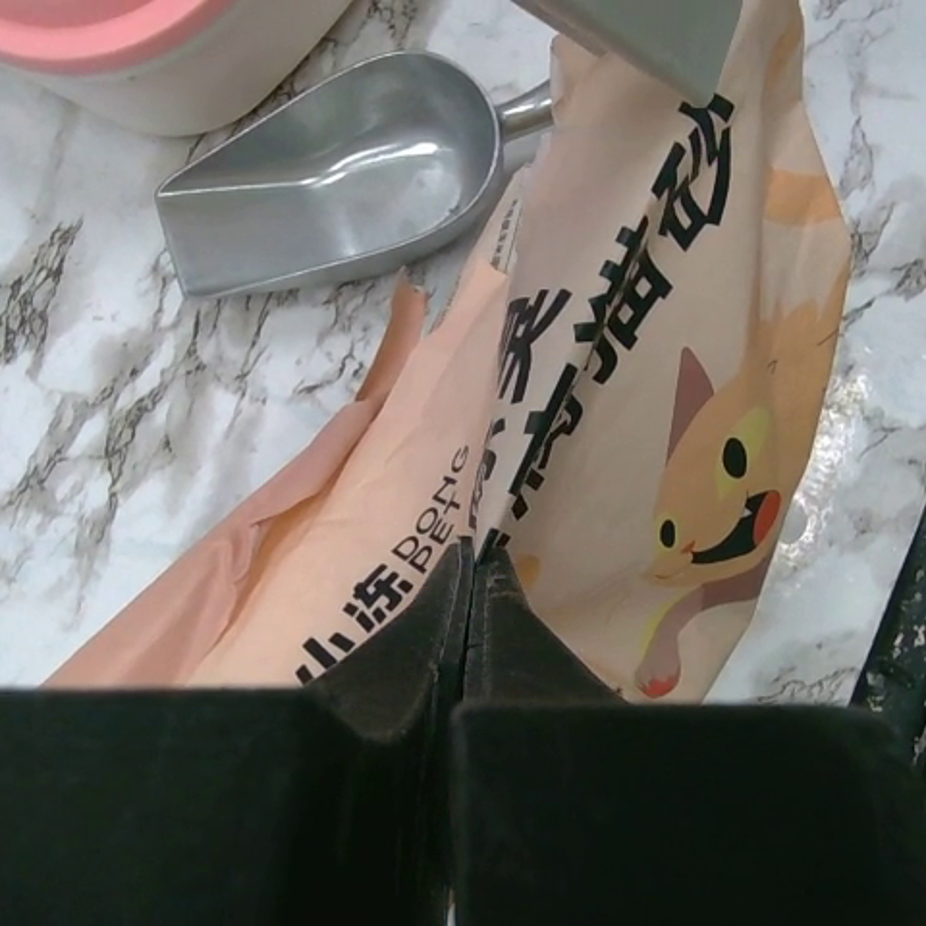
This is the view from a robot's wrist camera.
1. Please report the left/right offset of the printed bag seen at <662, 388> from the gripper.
That's 3.9 centimetres right.
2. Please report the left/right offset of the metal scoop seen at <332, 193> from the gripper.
That's 7.0 centimetres left.
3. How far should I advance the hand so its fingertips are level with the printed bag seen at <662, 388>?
The printed bag seen at <662, 388>: 3.7 centimetres.
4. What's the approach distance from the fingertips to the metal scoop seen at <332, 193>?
21.9 centimetres ahead.
